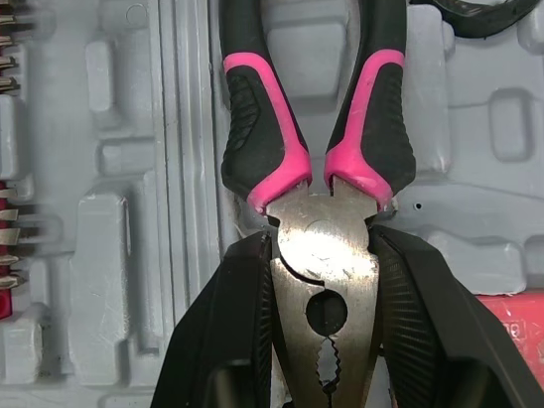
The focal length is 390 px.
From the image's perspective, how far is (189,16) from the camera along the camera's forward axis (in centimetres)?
13.1

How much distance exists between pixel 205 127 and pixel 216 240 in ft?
0.119

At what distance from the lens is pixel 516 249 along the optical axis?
0.113 meters

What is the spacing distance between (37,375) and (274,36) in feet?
0.457

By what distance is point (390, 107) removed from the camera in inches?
3.70

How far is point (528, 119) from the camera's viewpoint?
124mm

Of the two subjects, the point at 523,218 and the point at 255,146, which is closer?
the point at 255,146

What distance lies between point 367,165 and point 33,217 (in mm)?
118

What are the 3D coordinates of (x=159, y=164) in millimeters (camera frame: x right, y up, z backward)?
(-36, 13, -126)

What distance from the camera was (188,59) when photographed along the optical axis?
0.428 ft

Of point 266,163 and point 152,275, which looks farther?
point 152,275

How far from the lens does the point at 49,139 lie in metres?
0.140

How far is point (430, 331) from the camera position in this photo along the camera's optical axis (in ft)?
0.196

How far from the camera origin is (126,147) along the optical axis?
136mm

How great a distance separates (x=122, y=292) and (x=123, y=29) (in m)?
0.092

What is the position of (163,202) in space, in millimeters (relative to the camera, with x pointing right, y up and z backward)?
(-35, 1, -128)

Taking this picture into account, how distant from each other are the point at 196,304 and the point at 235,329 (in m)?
0.012

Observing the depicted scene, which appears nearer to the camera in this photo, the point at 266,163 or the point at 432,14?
the point at 266,163

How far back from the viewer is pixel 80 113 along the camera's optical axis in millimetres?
140

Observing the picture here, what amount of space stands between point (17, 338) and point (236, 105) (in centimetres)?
10.6

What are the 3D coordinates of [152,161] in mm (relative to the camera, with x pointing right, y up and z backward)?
(-40, 15, -134)
